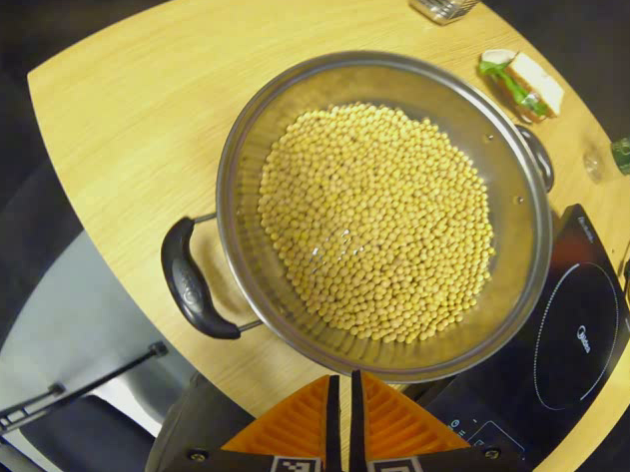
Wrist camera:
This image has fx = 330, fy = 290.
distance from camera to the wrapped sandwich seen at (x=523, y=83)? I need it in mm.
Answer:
289 mm
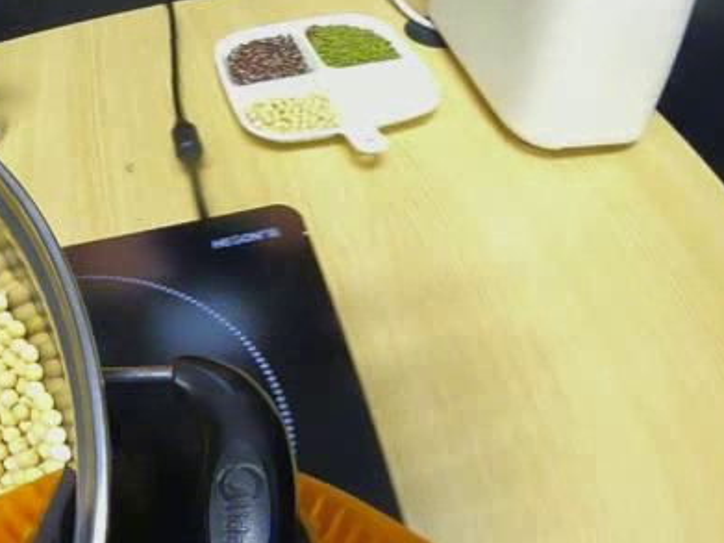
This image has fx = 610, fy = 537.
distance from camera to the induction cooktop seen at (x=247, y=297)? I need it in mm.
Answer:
265 mm
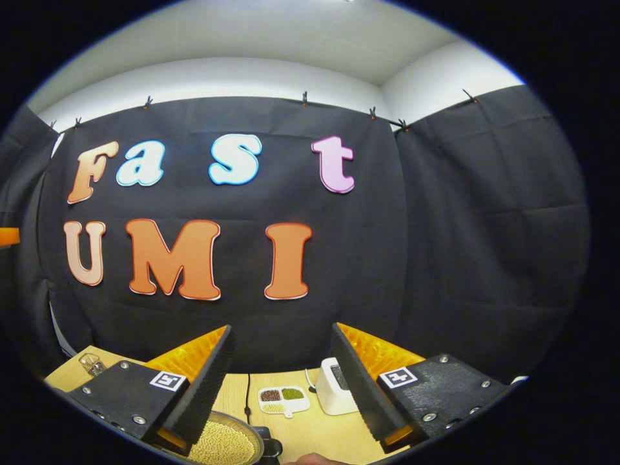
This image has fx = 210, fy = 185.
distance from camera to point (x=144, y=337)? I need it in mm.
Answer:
495 mm
